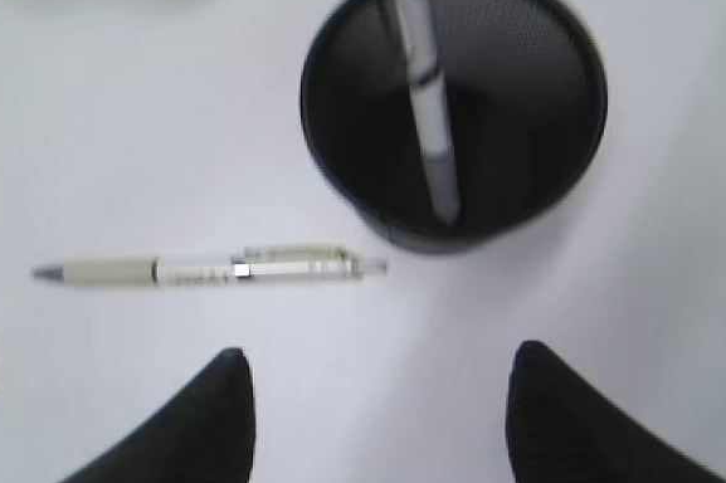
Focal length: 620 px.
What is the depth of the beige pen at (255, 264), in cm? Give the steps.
Real size: about 14.7 cm
Edges: (32, 273), (384, 260)
Apparent size = sqrt((384 - 32)^2 + (273 - 260)^2) = 352 px
Distance from the camera = focal length * real size / apparent size = 620 * 14.7 / 352 = 25.9 cm
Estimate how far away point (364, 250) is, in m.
0.257
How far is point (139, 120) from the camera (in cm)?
26.3
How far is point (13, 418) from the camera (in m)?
0.260
